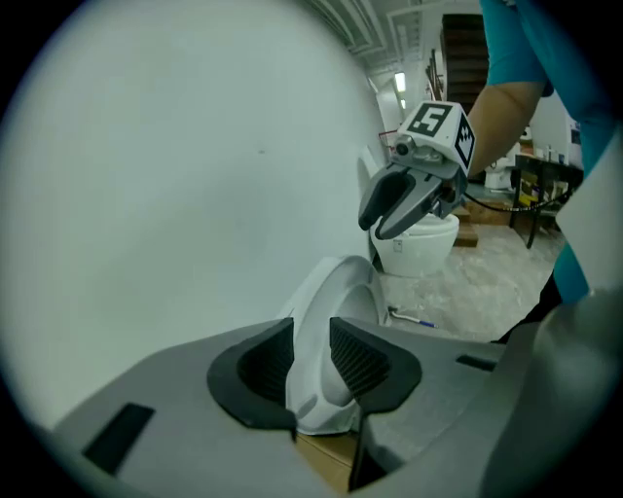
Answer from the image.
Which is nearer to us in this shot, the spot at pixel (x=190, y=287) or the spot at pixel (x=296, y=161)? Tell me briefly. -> Going with the spot at pixel (x=190, y=287).
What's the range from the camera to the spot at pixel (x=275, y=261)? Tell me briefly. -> Approximately 40.0 cm.
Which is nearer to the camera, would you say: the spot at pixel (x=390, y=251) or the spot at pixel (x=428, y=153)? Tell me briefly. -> Closer: the spot at pixel (x=428, y=153)
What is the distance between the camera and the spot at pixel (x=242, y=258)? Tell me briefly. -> Roughly 32.1 cm.
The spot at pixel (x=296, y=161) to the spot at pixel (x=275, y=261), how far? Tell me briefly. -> 33.0 cm
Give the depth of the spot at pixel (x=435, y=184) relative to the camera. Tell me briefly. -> 13.1 cm or so.
